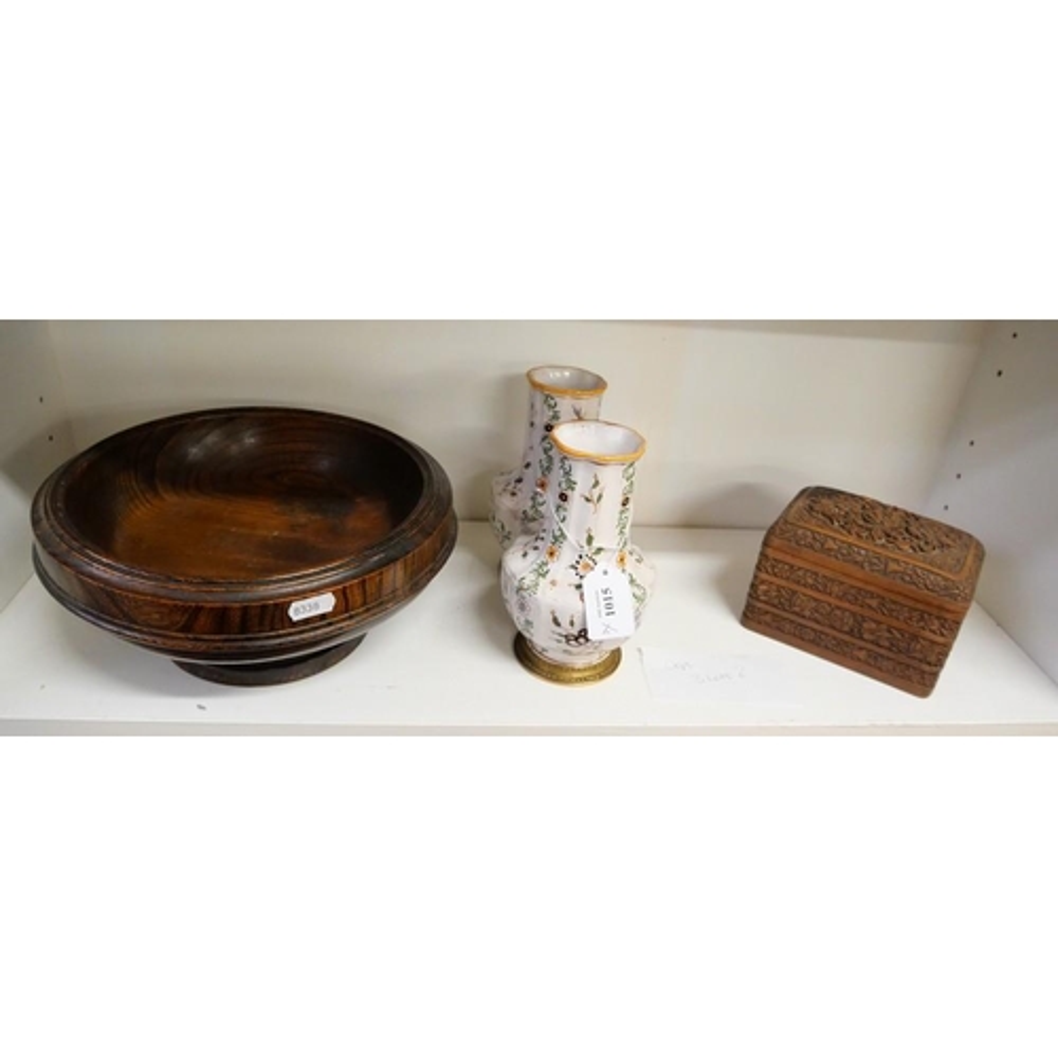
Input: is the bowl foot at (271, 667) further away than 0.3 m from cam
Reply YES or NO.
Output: YES
